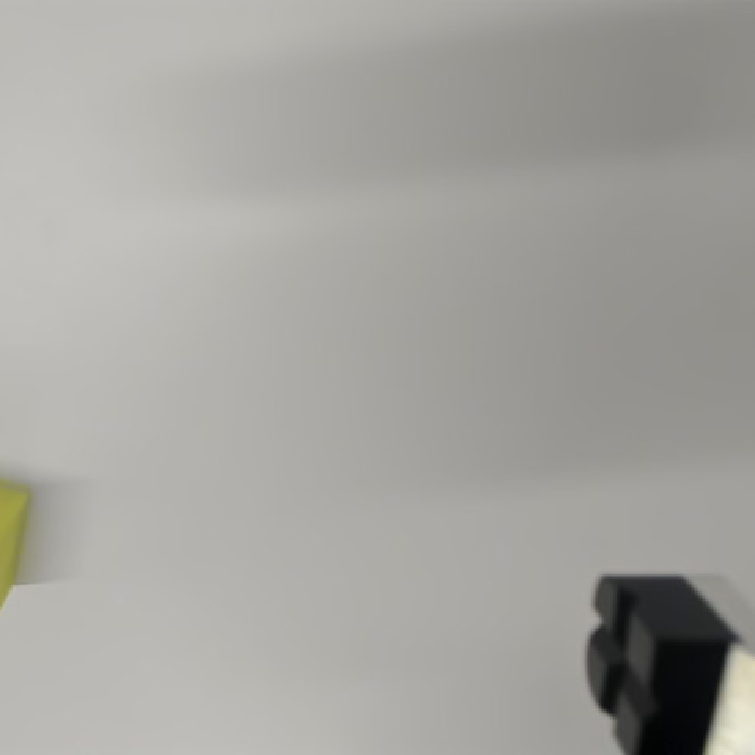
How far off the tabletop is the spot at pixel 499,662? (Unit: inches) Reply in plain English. It's 0.0 inches up.
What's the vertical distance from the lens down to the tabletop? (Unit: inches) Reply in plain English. The camera is at 13.8 inches.
